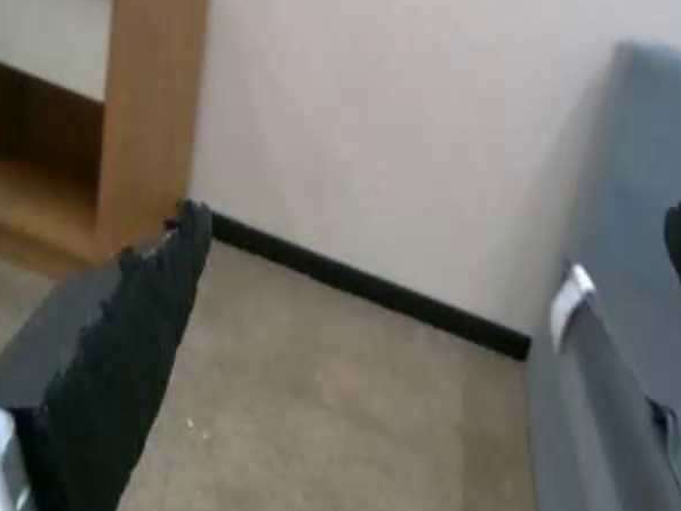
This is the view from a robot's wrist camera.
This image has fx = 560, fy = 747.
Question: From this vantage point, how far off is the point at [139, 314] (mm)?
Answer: It's roughly 100 mm from the lens.

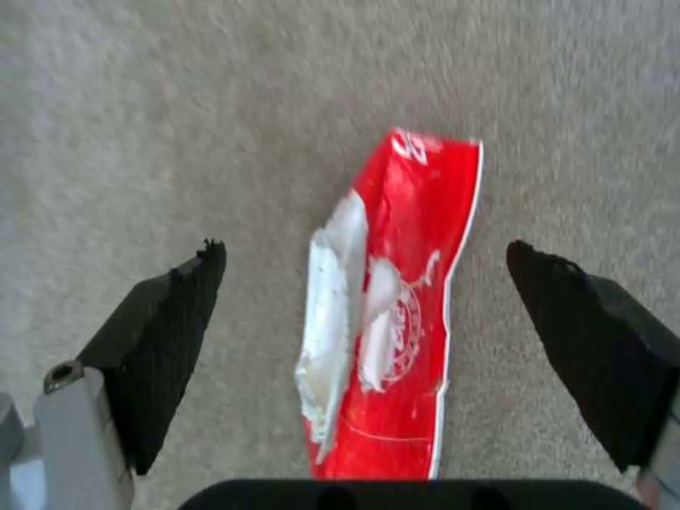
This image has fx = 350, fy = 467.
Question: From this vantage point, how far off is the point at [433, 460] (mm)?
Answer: It's roughly 181 mm from the lens.

